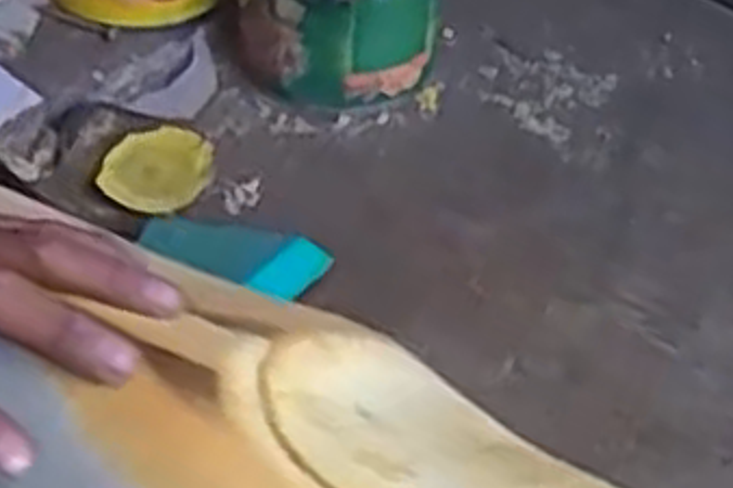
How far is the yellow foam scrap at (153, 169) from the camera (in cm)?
89.3
